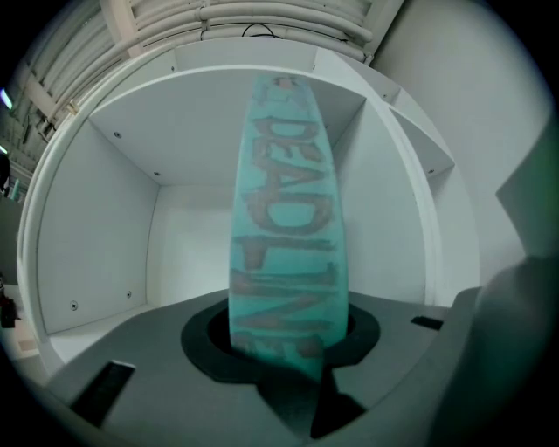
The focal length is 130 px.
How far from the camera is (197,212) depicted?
270 mm

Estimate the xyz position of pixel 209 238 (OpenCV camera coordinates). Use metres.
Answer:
(-0.151, 0.036, 0.263)

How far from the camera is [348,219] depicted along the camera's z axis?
15.6 cm

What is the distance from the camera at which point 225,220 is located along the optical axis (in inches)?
10.91

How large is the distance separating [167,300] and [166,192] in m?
0.256

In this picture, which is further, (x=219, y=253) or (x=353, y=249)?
(x=219, y=253)

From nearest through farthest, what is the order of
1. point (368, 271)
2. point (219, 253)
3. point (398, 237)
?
point (398, 237)
point (368, 271)
point (219, 253)

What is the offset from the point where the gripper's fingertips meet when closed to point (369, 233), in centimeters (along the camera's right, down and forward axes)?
(8.5, -4.1, 1.0)

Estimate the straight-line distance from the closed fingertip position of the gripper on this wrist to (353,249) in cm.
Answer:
9.0

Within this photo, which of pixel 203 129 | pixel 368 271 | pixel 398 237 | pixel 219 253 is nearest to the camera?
pixel 398 237

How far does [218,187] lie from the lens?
28.9 cm

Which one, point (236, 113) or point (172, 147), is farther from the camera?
point (172, 147)

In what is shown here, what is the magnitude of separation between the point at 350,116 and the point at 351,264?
18.4cm

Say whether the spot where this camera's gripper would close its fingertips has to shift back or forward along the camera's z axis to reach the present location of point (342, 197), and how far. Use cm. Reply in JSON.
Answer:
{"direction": "forward", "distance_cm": 5.6}

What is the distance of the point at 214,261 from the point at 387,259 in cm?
28.6

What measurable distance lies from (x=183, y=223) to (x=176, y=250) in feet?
0.199

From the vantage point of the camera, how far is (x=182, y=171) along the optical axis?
8.91 inches

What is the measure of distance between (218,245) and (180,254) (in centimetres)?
9.2

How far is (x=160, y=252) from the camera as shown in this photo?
0.773ft

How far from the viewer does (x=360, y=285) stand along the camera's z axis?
0.126 m

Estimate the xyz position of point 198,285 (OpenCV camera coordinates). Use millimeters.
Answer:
(-170, 134, 238)

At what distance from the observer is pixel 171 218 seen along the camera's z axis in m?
0.256

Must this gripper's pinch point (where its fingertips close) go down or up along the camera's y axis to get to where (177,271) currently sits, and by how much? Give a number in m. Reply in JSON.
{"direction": "down", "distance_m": 0.054}

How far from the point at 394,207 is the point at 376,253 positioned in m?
0.047

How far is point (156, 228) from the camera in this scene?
0.803 feet

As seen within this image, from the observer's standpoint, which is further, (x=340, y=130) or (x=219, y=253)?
(x=219, y=253)

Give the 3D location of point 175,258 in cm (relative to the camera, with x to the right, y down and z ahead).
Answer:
(-22.7, 8.1, 24.1)
